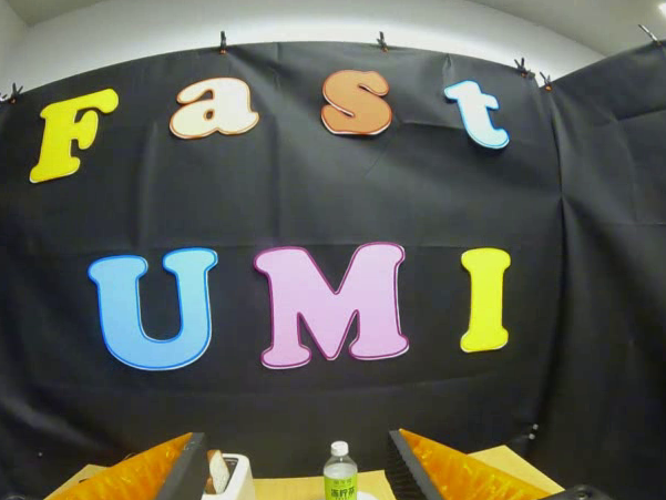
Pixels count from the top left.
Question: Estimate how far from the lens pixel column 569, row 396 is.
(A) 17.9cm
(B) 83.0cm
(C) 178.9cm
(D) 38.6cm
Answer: (B) 83.0cm

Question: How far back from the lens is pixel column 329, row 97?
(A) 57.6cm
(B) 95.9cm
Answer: (B) 95.9cm

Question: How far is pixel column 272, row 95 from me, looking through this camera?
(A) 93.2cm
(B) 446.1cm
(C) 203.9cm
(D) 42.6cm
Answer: (A) 93.2cm

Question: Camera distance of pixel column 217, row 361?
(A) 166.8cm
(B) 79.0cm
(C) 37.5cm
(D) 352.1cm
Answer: (B) 79.0cm

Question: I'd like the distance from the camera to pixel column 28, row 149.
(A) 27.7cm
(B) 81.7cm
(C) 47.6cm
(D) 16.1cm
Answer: (B) 81.7cm

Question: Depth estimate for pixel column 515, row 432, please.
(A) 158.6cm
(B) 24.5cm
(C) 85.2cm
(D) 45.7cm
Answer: (C) 85.2cm

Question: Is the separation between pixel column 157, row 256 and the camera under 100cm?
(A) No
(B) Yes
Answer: (B) Yes

